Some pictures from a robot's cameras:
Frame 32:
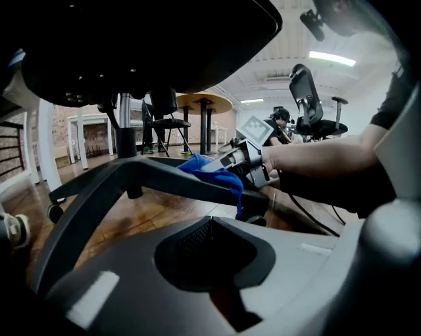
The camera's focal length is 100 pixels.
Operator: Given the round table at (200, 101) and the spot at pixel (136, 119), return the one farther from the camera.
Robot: That would be the spot at pixel (136, 119).
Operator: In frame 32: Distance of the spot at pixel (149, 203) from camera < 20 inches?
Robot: yes
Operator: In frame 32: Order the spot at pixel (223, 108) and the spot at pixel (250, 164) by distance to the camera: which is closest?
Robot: The spot at pixel (250, 164), it seems.
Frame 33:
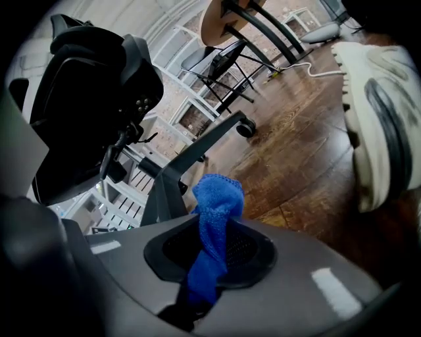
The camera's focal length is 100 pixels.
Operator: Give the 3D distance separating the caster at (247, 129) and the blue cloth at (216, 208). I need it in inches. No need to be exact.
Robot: Around 12 inches, point to point.
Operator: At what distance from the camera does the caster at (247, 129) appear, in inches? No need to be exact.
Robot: It's roughly 13 inches from the lens.
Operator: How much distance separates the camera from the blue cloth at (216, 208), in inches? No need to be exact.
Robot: Estimated at 4 inches.
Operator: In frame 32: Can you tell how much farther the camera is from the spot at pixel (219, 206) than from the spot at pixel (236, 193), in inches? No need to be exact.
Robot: Depth difference is 5 inches.
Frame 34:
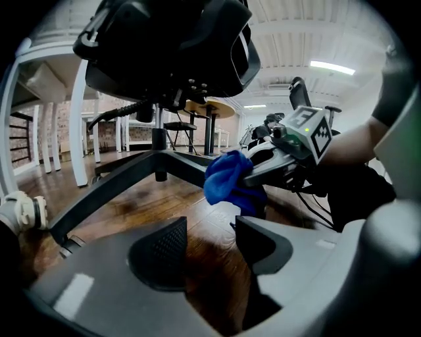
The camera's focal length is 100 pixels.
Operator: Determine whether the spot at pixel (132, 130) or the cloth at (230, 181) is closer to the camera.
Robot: The cloth at (230, 181) sits closer.
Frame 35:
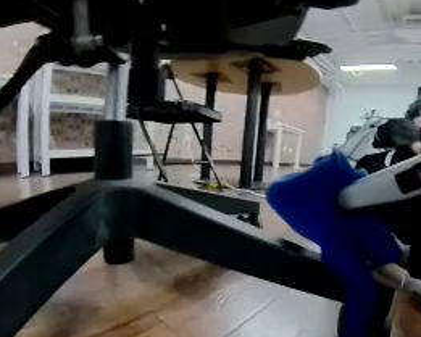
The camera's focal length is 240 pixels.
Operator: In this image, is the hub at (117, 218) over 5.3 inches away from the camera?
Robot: yes
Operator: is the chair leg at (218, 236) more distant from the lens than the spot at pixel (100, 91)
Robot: no
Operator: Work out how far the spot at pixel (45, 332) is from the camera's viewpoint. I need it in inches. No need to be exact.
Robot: Around 9 inches.
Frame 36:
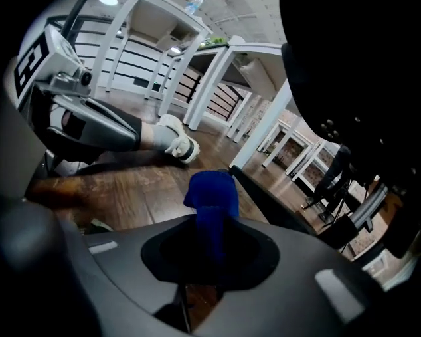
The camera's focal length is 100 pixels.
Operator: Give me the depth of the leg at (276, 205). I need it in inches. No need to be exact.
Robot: The camera is 8 inches from the leg at (276, 205).
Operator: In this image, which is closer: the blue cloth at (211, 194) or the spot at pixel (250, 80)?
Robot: The blue cloth at (211, 194) is nearer.
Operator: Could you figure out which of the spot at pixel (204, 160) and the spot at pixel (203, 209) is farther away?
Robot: the spot at pixel (204, 160)
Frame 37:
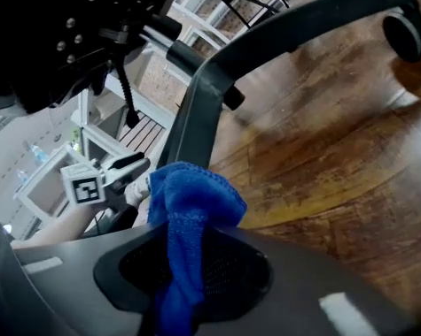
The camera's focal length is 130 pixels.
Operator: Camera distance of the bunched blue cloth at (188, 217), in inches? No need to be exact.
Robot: Close to 4 inches.
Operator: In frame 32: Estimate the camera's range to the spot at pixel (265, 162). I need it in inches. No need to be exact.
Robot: Approximately 9 inches.
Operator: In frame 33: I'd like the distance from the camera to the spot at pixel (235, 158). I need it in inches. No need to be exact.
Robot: Approximately 13 inches.
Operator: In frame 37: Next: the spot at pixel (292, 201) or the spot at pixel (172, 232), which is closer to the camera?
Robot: Pretty sure it's the spot at pixel (172, 232).
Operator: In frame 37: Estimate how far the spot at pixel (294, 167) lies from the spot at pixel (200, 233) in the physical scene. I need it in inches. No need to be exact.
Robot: It comes to 6 inches.
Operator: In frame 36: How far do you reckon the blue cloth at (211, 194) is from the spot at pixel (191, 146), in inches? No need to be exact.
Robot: Approximately 11 inches.
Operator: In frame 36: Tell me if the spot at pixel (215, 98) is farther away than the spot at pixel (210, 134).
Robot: yes
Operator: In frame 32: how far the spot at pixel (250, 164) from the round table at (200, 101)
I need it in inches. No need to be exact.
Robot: That's roughly 52 inches.
